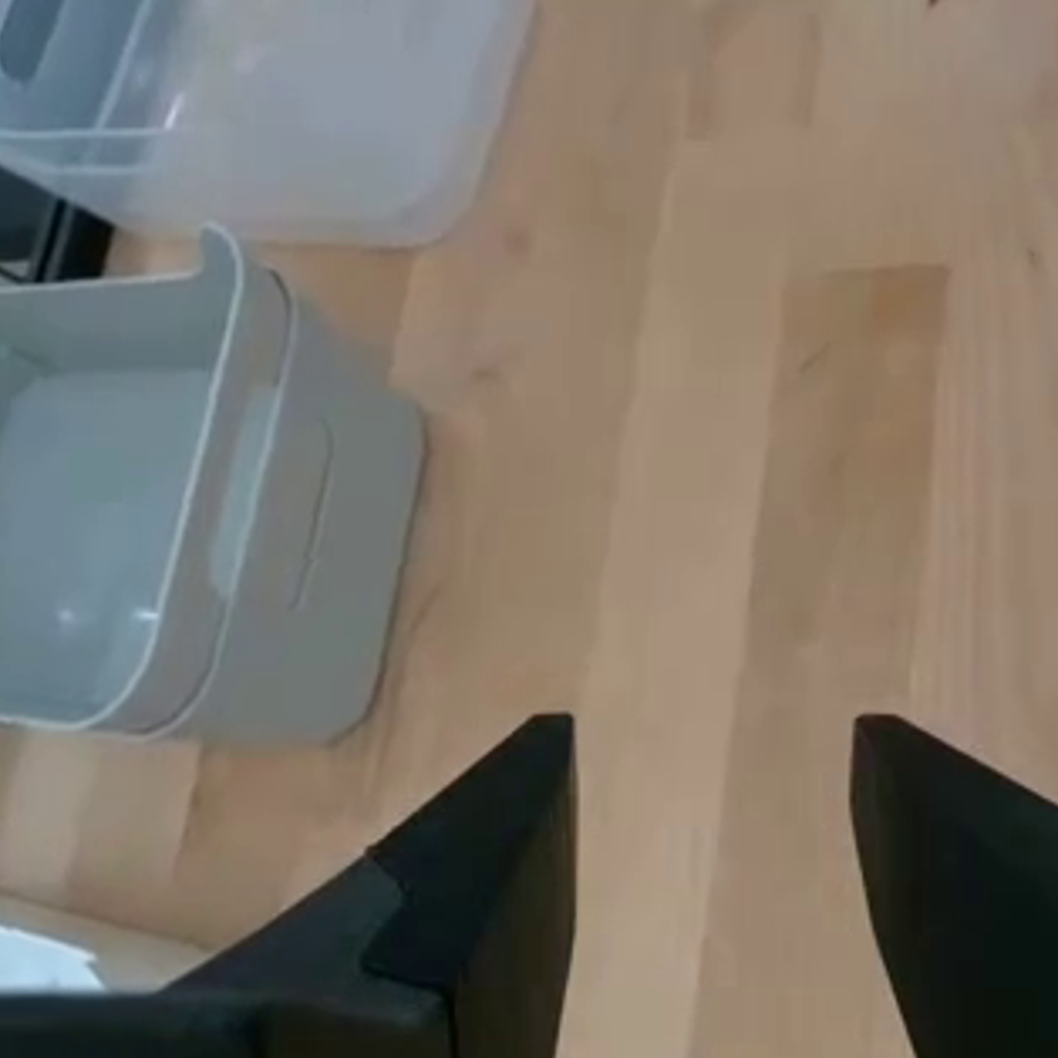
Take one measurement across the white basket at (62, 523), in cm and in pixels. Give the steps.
True size ≈ 15.0 cm
Edge pixels: (30, 724), (93, 284)
Size in pixels = √((93 - 30)² + (724 - 284)²) = 444 px
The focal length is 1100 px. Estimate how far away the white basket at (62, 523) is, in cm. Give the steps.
Distance from the camera = focal length × true size / size in pixels = 1100 × 15.0 / 444 = 37.2 cm
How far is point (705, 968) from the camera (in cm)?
29.0
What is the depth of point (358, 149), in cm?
33.7
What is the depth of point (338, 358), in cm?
31.5
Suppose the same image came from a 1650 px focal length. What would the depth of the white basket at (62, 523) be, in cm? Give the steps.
Distance from the camera = focal length × true size / size in pixels = 1650 × 15.0 / 444 = 55.7 cm
